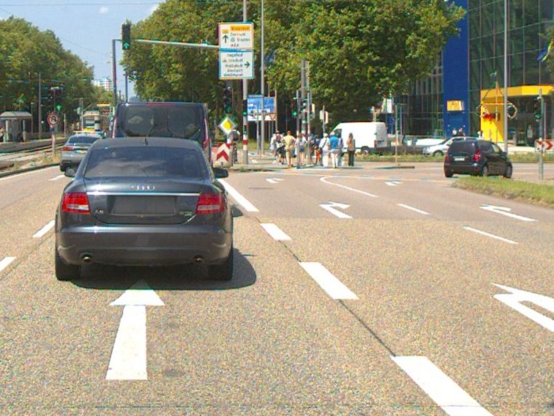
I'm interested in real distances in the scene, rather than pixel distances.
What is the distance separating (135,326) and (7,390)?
2313 mm

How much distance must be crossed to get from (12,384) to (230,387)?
1.34 metres

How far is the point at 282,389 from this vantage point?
7204mm

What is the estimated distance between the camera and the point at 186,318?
9968mm

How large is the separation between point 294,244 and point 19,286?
18.0 feet

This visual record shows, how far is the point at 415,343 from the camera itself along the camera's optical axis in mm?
8920

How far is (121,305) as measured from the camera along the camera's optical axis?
10.6 meters

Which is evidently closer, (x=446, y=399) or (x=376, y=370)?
(x=446, y=399)

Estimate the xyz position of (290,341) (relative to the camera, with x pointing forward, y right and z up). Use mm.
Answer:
(8957, 96, -949)

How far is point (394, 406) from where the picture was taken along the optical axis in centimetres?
683

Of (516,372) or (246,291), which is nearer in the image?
(516,372)

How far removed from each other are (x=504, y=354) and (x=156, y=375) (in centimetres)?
263

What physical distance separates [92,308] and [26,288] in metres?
1.43

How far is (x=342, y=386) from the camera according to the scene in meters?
7.39

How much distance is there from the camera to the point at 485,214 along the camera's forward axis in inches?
914

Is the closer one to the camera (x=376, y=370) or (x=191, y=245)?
(x=376, y=370)

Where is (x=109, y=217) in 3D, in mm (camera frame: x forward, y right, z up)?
(11322, -1611, -93)

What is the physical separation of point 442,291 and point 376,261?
2583mm

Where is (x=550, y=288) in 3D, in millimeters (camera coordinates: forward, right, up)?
(12340, 2771, -765)

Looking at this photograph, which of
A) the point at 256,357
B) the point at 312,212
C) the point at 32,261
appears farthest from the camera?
the point at 312,212

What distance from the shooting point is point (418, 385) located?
7.57 metres

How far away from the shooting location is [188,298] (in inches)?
435

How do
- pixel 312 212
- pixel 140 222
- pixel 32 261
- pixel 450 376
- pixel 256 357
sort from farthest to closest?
pixel 312 212 → pixel 32 261 → pixel 140 222 → pixel 256 357 → pixel 450 376
